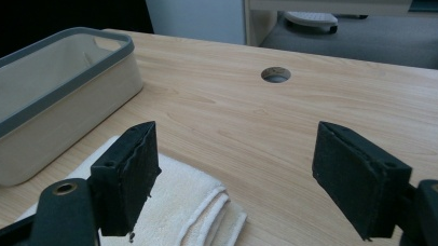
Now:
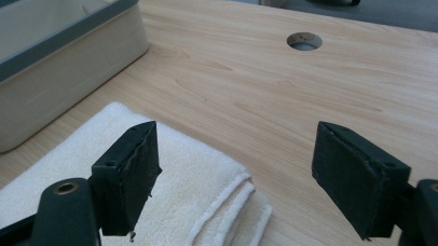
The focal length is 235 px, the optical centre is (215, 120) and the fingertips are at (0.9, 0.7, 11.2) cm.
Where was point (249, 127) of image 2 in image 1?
[229, 151]
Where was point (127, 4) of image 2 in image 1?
[125, 53]
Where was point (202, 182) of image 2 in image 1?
[187, 196]
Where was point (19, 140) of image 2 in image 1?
[33, 173]
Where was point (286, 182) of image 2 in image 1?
[259, 195]
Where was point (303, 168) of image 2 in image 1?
[274, 182]
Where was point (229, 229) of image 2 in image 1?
[208, 230]
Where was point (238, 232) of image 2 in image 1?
[218, 235]
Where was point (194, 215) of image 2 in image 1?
[181, 222]
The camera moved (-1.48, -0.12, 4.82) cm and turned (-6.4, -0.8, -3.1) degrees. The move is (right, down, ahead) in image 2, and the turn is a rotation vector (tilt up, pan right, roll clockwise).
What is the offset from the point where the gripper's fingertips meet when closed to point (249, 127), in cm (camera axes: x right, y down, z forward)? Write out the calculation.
In image 1: (229, 151)
Lens distortion: small
With the camera's turn undone = (229, 151) rotated by (6.4, 0.8, 3.1) degrees = (231, 125)
Disparity in x = 231 - 249 = -18 px
Pixels from centre = 231 - 215 = 16 px
Depth = (focal length × move right - pixels from centre × move ahead) / disparity = (235 × (-1.48) - 16 × 4.82) / (-18) = (-347.8 - 77.12) / (-18) = -424.92 / (-18) = 23.6 cm
Right of the camera = (x - centre x) × depth / focal length = (249 - 215) × 23.6 / 235 = 3.4 cm
Down from the camera = (y - centre y) × depth / focal length = (127 - 120) × 23.6 / 235 = 0.7 cm
From the fingertips = (right, down, depth) - fingertips = (3.4, 0.7, 23.6) - (0.9, 0.7, 11.2) = (2.5, 0.0, 12.4) cm
Is that point where the fingertips would close? no
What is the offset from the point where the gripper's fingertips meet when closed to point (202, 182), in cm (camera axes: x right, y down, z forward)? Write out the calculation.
In image 1: (187, 196)
Lens distortion: small
With the camera's turn undone = (187, 196) rotated by (6.4, 0.8, 3.1) degrees = (188, 166)
Disparity in y = 166 - 182 = -16 px
Pixels from centre = 166 - 120 = 46 px
Depth = (focal length × move down - pixels from centre × move ahead) / disparity = (235 × (-0.12) - 46 × 4.82) / (-16) = (-28.2 - 221.72) / (-16) = -249.92 / (-16) = 15.6 cm
Right of the camera = (x - centre x) × depth / focal length = (202 - 215) × 15.6 / 235 = -0.9 cm
Down from the camera = (y - centre y) × depth / focal length = (182 - 120) × 15.6 / 235 = 4.1 cm
From the fingertips = (right, down, depth) - fingertips = (-0.9, 4.1, 15.6) - (0.9, 0.7, 11.2) = (-1.8, 3.4, 4.4) cm
Is that point where the fingertips would close? no
